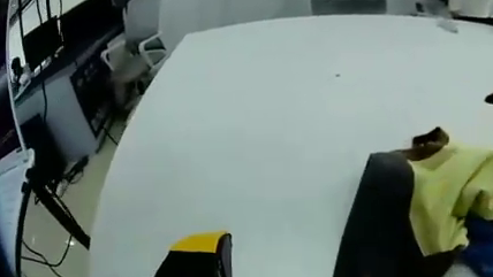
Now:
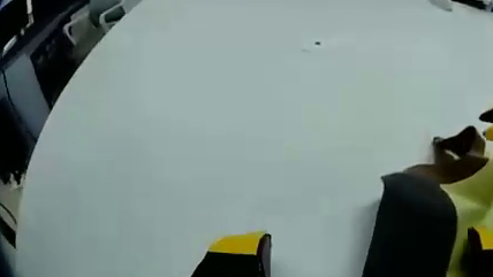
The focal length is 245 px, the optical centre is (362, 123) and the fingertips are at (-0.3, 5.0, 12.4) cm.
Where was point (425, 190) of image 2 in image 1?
[396, 161]
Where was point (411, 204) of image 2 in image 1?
[383, 171]
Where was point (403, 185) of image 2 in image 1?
[381, 160]
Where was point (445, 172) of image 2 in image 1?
[416, 154]
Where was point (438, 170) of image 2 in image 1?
[412, 153]
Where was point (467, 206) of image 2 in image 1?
[422, 173]
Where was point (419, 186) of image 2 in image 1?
[392, 159]
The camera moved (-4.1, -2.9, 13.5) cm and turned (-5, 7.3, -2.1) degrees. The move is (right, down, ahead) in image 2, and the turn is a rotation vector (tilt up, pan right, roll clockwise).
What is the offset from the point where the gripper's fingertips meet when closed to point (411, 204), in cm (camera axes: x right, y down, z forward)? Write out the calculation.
Same point in image 1: (383, 171)
Lens distortion: small
Without the rotation = (383, 171) rotated by (5, -7.3, 2.1) degrees = (350, 149)
Disparity in x = 350 - 411 = -61 px
Pixels from centre = 350 - 362 = -12 px
Depth = (focal length * move right - pixels from centre * move ahead) / disparity = (245 * (-4.1) - (-12) * 13.5) / (-61) = (-1004.5 - (-162)) / (-61) = -842.5 / (-61) = 13.8 cm
Right of the camera: about 2.9 cm
Down from the camera: about 4.7 cm
From the fingertips = (right, down, depth) - fingertips = (2.9, 4.7, 13.8) - (-0.3, 5.0, 12.4) = (3.2, -0.3, 1.4) cm
Is that point where the fingertips would close? maybe
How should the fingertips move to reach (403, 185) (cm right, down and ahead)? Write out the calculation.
Same point in image 1: (381, 160)
Lens distortion: small
Without the rotation = (381, 160) rotated by (5, -7.3, 2.1) degrees = (349, 138)
Disparity in x = 349 - 403 = -54 px
Pixels from centre = 349 - 362 = -13 px
Depth = (focal length * move right - pixels from centre * move ahead) / disparity = (245 * (-4.1) - (-13) * 13.5) / (-54) = (-1004.5 - (-175.5)) / (-54) = -829 / (-54) = 15.4 cm
Right of the camera = (x - centre x) * depth / focal length = (403 - 362) * 15.4 / 245 = 2.6 cm
Down from the camera = (y - centre y) * depth / focal length = (185 - 123) * 15.4 / 245 = 3.9 cm
From the fingertips = (right, down, depth) - fingertips = (2.6, 3.9, 15.4) - (-0.3, 5.0, 12.4) = (2.9, -1.1, 3.0) cm
Is that point where the fingertips would close? no
